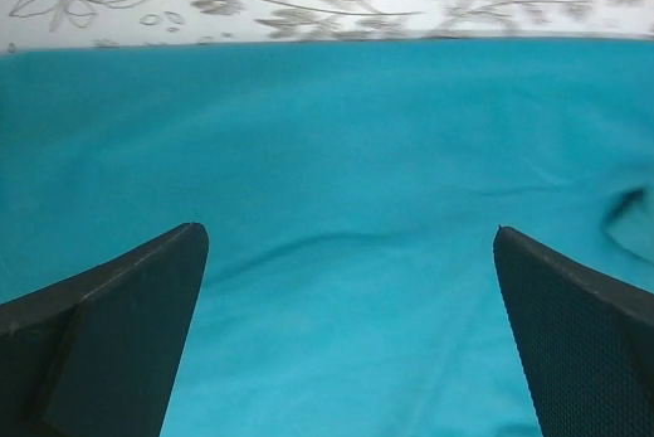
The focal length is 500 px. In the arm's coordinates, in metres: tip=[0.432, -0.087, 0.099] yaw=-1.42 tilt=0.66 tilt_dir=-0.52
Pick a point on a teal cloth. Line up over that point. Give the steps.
Teal cloth: pixel (354, 173)
Going straight down, the gripper lands at: (264, 153)
Offset right in the image ~ 0.044 m
Offset up in the image ~ -0.016 m
Image right, in the arm's axes = (cos(yaw), sin(yaw)) = (cos(-1.42), sin(-1.42)) = (0.150, -0.989)
Image up, in the arm's axes = (-sin(yaw), cos(yaw)) = (0.989, 0.150)
Move = offset right * image right + offset up * image up = 0.044 * (0.150, -0.989) + (-0.016) * (0.989, 0.150) = (-0.009, -0.046) m
Target = tip + move = (0.432, -0.087) + (-0.009, -0.046) = (0.423, -0.133) m
Distance to move = sqrt((-0.009)**2 + (-0.046)**2) = 0.047 m
Lined up to begin with (within 0.02 m)? 0.047 >= 0.02, so no
